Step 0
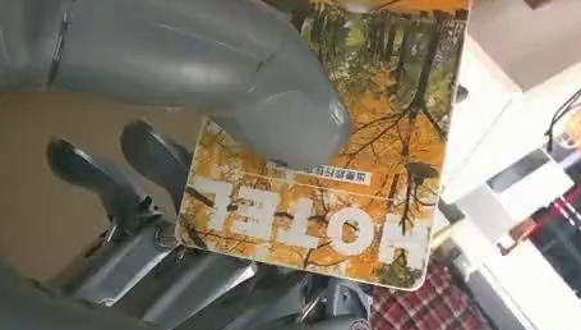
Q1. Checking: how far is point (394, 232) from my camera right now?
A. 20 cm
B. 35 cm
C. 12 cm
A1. C.

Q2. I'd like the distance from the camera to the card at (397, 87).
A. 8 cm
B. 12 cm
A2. B.

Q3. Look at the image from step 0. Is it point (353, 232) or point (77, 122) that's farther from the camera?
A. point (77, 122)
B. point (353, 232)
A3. A.

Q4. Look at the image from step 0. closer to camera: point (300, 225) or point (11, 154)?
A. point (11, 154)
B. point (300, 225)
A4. B.

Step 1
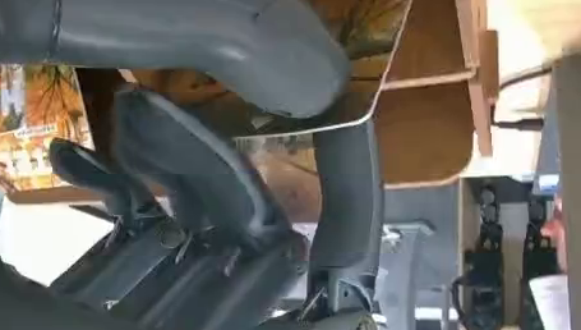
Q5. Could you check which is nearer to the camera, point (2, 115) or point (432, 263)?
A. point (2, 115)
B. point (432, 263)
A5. A.

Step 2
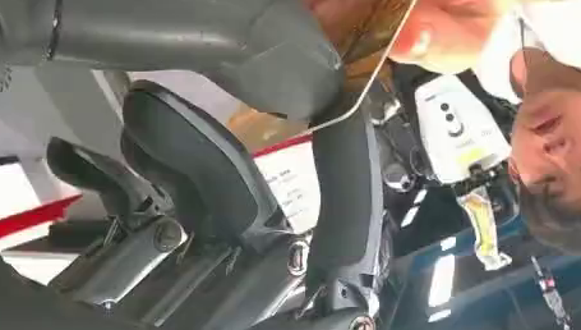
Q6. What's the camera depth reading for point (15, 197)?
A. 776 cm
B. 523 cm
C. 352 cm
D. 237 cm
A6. C.

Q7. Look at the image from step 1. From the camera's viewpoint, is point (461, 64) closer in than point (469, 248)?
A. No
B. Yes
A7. B.

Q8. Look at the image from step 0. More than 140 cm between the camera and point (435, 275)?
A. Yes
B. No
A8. A.

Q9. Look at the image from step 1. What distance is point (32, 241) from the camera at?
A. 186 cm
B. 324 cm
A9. B.

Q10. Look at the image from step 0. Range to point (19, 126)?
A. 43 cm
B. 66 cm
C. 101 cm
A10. A.

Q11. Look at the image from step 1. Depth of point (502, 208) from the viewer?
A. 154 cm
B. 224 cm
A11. B.

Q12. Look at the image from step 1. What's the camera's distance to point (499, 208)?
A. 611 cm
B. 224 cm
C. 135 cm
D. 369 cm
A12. B.

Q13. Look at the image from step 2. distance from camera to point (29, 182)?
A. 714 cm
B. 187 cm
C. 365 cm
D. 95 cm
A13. C.

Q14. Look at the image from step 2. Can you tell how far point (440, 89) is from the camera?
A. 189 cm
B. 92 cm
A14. A.

